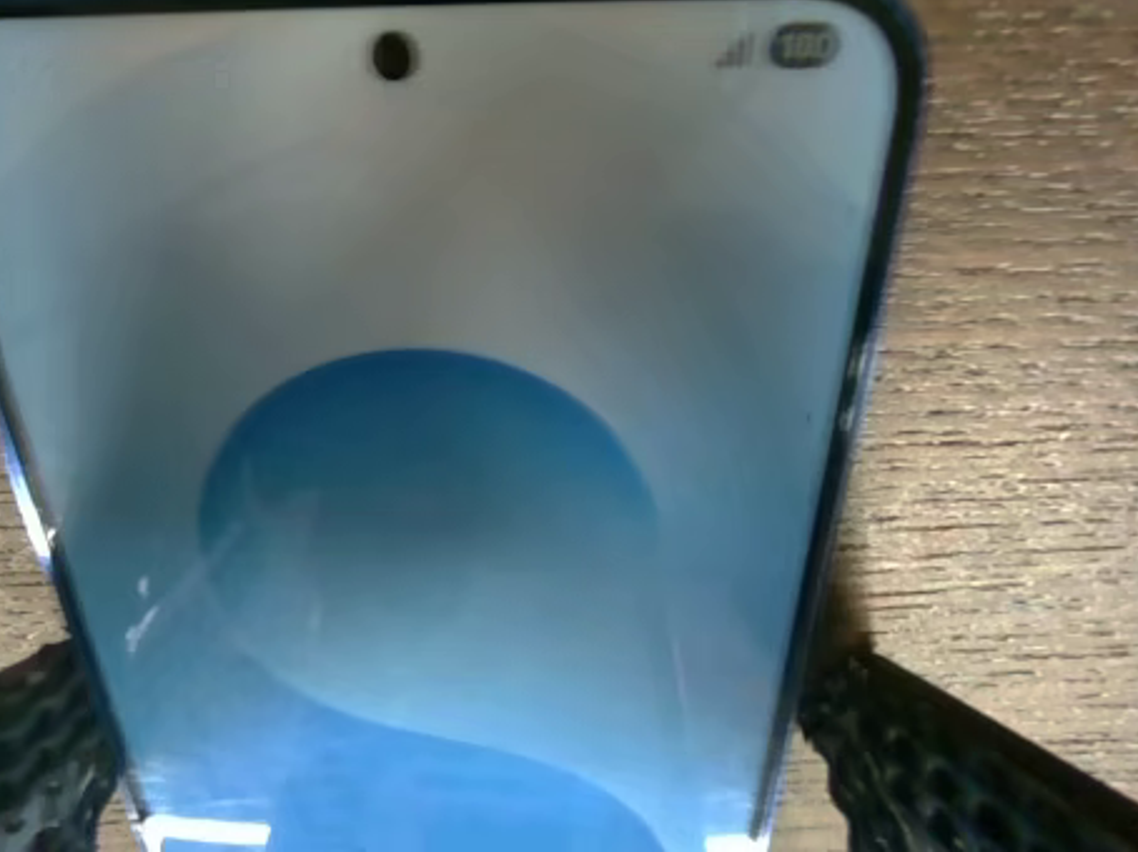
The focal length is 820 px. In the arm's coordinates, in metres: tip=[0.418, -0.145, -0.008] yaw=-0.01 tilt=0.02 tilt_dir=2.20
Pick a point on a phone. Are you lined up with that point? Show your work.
Phone: pixel (417, 241)
Going straight down, the gripper lands at: (479, 690)
Offset right in the picture ≈ -0.005 m
Offset up in the picture ≈ 0.054 m
Picture right, in the arm's axes = (cos(yaw), sin(yaw)) = (cos(-0.01), sin(-0.01)) = (1.000, -0.010)
Picture up, in the arm's axes = (-sin(yaw), cos(yaw)) = (0.010, 1.000)
Move = offset right * picture right + offset up * picture up = -0.005 * (1.000, -0.010) + 0.054 * (0.010, 1.000) = (-0.004, 0.054) m
Goal = tip + move = (0.418, -0.145) + (-0.004, 0.054) = (0.414, -0.091) m
Distance to move = sqrt((-0.004)^2 + 0.054^2) = 0.054 m
Lined up (within 0.02 m)? 0.054 >= 0.02, so no
